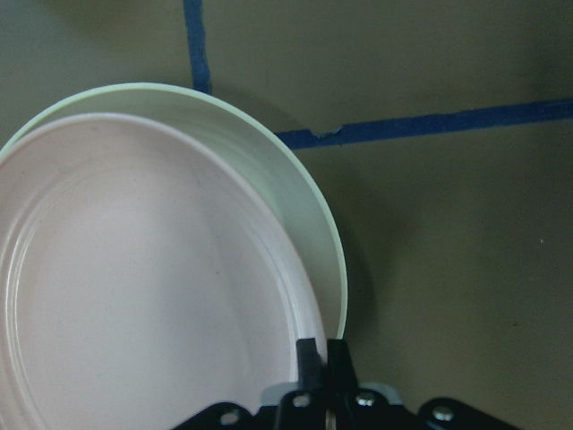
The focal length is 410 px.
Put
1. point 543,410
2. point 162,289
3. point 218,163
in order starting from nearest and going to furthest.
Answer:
1. point 218,163
2. point 162,289
3. point 543,410

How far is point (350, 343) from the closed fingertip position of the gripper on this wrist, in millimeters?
73

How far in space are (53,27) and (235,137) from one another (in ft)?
0.417

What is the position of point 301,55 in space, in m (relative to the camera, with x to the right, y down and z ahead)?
(0.006, -0.081, 0.212)

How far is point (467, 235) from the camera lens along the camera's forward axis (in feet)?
0.706

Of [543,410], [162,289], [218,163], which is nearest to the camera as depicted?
[218,163]

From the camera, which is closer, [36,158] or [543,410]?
[36,158]

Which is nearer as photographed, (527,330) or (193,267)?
(193,267)

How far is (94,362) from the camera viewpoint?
8.25 inches

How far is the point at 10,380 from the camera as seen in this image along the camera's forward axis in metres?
0.212

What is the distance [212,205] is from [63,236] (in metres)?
0.085

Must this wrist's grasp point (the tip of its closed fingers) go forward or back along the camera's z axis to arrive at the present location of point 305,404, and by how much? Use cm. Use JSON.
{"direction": "back", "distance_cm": 4.8}

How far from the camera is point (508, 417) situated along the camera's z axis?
226mm

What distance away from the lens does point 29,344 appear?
0.216m

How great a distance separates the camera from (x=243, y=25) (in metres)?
0.213

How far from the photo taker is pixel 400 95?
0.687ft

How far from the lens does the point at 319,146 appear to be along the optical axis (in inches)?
8.52

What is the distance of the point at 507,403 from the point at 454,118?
0.157m

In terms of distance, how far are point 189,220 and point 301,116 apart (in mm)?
79

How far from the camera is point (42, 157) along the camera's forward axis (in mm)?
191

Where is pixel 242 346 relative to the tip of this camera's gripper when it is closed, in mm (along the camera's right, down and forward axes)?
(-34, 1, 27)

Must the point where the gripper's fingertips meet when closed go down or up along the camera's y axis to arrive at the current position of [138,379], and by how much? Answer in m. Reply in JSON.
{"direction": "down", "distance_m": 0.023}

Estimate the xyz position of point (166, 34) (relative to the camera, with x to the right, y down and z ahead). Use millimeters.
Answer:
(-65, -94, 217)

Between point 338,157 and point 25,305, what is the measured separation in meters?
0.181

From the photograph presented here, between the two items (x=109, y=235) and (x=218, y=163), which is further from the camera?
(x=109, y=235)

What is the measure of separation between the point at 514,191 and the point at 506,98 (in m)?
0.047

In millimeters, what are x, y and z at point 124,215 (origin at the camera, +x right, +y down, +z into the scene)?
(-79, 1, 197)
